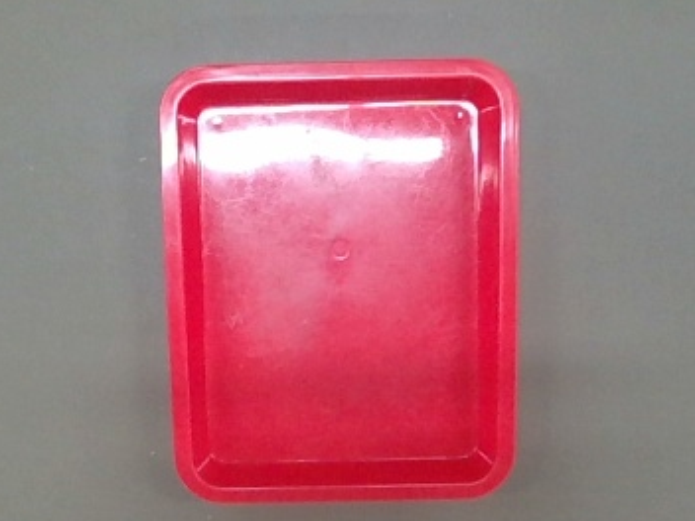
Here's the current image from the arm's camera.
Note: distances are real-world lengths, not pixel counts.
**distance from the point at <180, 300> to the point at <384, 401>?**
About 7.1in.

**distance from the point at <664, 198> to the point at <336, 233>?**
About 10.1in.

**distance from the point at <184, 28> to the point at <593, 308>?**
About 15.2in.

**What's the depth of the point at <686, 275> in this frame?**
About 24.2in.

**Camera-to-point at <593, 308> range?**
About 24.1in.

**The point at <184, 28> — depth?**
About 23.4in.

